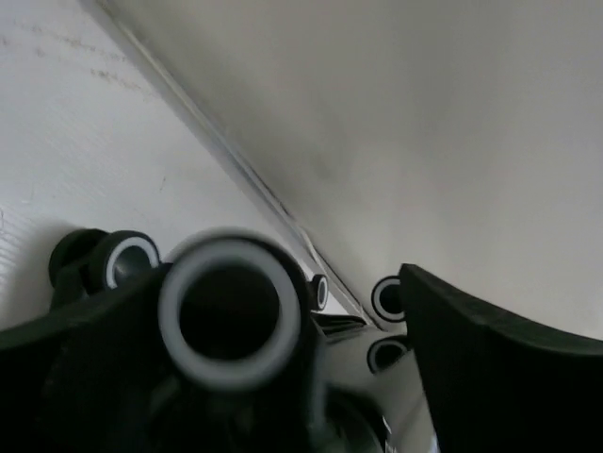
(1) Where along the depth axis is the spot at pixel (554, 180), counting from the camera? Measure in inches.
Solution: ~15.1 inches.
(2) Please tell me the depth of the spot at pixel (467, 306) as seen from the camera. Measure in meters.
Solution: ~0.096 meters.
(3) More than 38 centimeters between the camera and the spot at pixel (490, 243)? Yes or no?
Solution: Yes.
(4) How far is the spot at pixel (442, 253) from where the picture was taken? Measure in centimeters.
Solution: ~59.4 centimeters.
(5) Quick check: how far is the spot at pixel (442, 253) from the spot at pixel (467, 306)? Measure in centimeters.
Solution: ~53.0 centimeters.
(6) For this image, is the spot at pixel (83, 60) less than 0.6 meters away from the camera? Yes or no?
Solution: Yes.
